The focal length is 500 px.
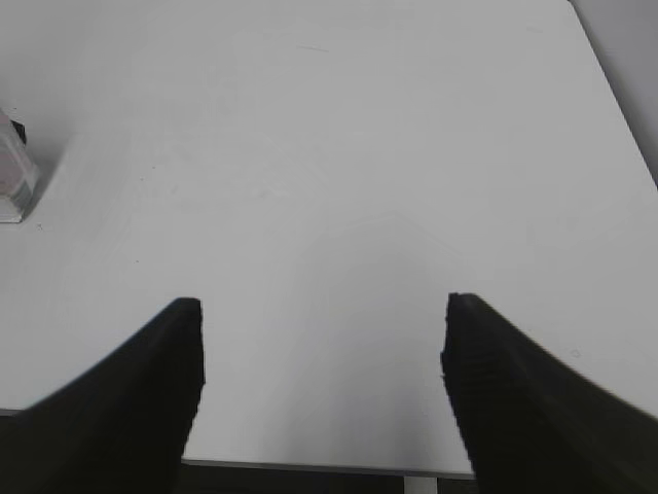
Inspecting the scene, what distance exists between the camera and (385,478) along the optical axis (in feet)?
1.096

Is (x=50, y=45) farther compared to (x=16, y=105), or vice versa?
(x=50, y=45)

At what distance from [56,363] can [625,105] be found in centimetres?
62.5

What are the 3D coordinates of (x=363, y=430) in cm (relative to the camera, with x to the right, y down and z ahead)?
(2.1, 13.4, 33.6)

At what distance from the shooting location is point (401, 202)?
1.494ft

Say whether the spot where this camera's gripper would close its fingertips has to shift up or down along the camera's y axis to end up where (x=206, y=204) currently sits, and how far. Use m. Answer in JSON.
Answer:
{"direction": "up", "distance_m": 0.046}

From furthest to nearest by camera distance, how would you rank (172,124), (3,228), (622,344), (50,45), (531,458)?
1. (50,45)
2. (172,124)
3. (3,228)
4. (622,344)
5. (531,458)

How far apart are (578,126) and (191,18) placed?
459 millimetres

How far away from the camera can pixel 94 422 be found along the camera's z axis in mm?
71

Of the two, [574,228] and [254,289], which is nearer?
[254,289]

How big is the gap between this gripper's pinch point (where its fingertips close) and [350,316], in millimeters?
267

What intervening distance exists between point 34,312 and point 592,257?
1.453 feet

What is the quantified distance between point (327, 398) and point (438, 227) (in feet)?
0.582

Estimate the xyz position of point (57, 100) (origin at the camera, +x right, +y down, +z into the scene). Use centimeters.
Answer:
(-27.9, -13.0, 51.8)

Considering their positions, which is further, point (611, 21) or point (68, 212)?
point (611, 21)

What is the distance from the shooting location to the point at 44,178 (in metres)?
0.454

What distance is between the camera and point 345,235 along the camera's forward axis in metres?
0.431

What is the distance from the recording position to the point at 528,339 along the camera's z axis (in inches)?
3.71

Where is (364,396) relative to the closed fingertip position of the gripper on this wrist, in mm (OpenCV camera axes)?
(24, 91, 228)

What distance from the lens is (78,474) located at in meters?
0.063

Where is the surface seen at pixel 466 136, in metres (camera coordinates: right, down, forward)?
(0.136, -0.093, 0.511)

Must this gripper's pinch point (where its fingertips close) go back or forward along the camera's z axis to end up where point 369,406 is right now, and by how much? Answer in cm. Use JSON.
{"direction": "forward", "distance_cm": 22.4}

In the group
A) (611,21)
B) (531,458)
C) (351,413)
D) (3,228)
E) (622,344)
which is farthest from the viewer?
(611,21)

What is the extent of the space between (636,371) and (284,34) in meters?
0.494

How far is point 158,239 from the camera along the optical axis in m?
0.420

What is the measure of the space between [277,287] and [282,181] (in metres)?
0.112

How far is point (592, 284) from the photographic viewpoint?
411 millimetres
